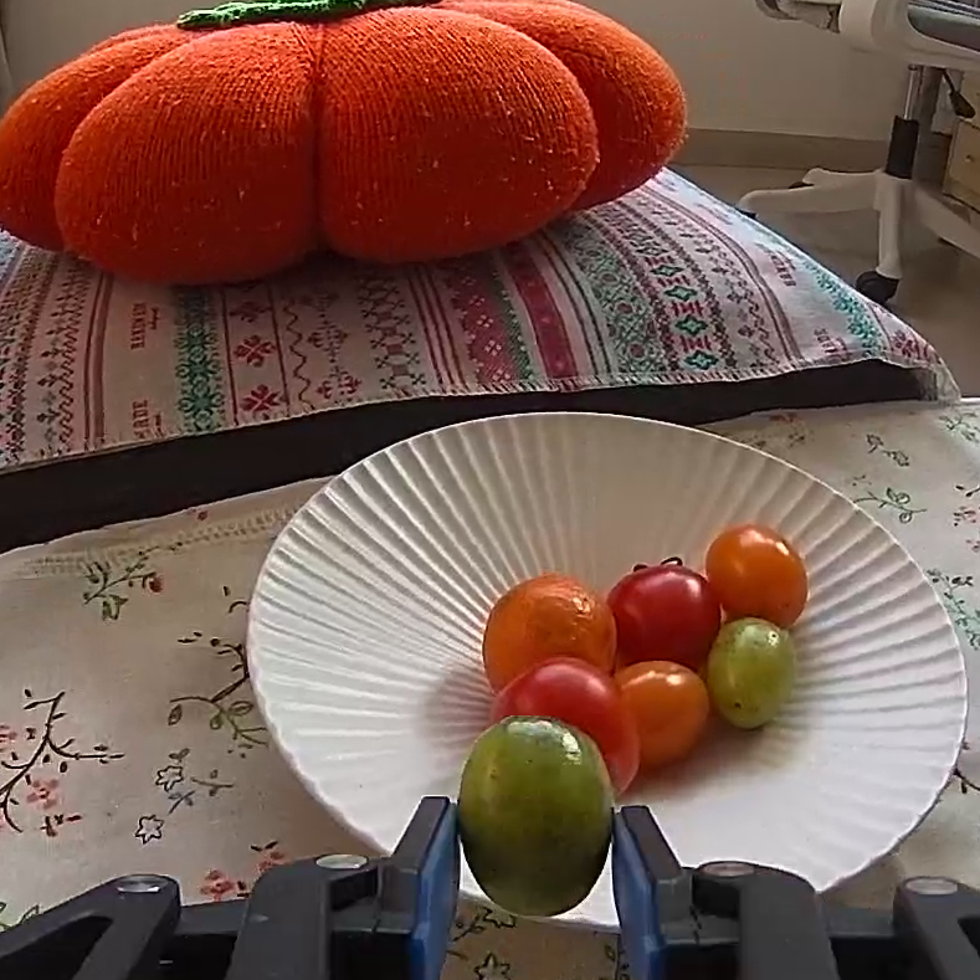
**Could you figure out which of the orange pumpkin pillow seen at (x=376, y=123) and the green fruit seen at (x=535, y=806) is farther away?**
The orange pumpkin pillow, it's more distant.

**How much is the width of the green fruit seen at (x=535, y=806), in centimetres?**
2.5 centimeters or so.

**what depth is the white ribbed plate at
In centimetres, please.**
The white ribbed plate sits about 29.0 centimeters away.

